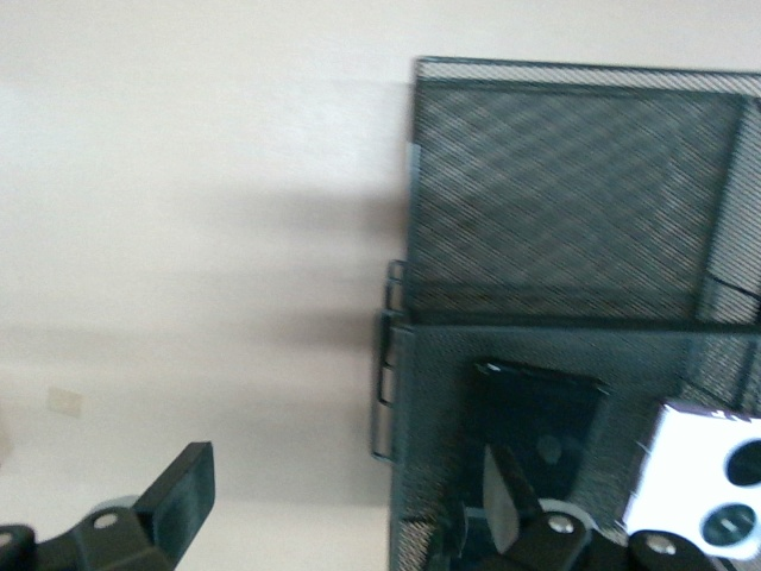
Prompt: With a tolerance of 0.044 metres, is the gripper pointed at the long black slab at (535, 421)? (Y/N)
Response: N.

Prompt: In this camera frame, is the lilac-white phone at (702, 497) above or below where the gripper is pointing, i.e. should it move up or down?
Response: Down.

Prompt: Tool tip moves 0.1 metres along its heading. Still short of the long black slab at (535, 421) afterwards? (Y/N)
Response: N.

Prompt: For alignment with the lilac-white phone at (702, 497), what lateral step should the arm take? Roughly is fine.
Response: 0.19 metres to the right.

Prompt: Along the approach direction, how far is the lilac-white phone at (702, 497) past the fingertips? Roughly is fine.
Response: 0.08 metres.

